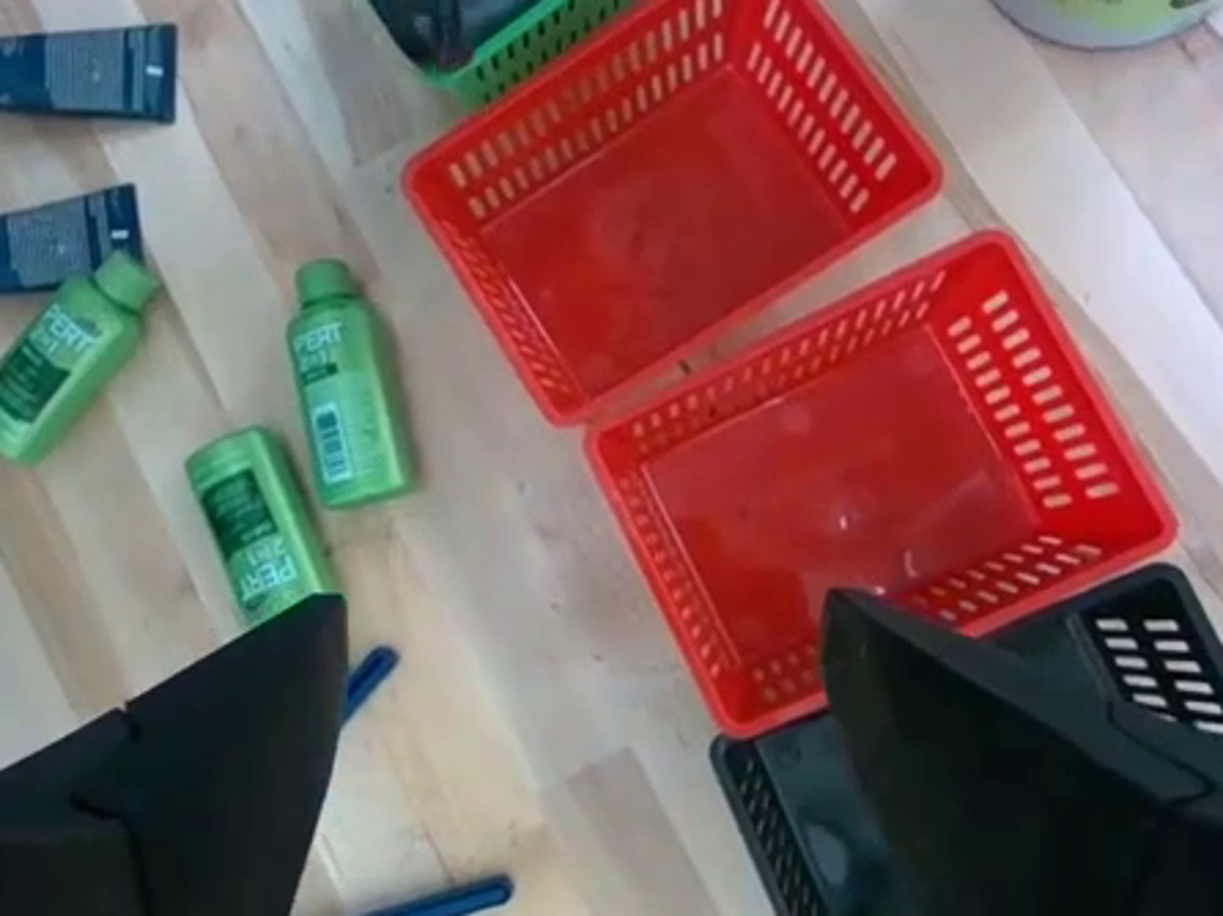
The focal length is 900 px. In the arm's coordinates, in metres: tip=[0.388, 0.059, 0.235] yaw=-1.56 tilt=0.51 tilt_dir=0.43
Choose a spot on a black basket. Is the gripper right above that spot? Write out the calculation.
Black basket: at (1142, 673)
Spot straight below the gripper: (677, 603)
Error right in the picture: about 0.152 m
Error up in the picture: about -0.024 m
Picture right, in the arm's axes = (cos(yaw), sin(yaw)) = (cos(-1.56), sin(-1.56)) = (0.011, -1.000)
Picture up, in the arm's axes = (-sin(yaw), cos(yaw)) = (1.000, 0.011)
Move = error right * picture right + error up * picture up = 0.152 * (0.011, -1.000) + (-0.024) * (1.000, 0.011) = (-0.022, -0.152) m
New position = tip + move = (0.388, 0.059) + (-0.022, -0.152) = (0.366, -0.093) m
Distance to move = sqrt((-0.022)^2 + (-0.152)^2) = 0.154 m
Lined up (within 0.02 m)? 0.154 >= 0.02, so no
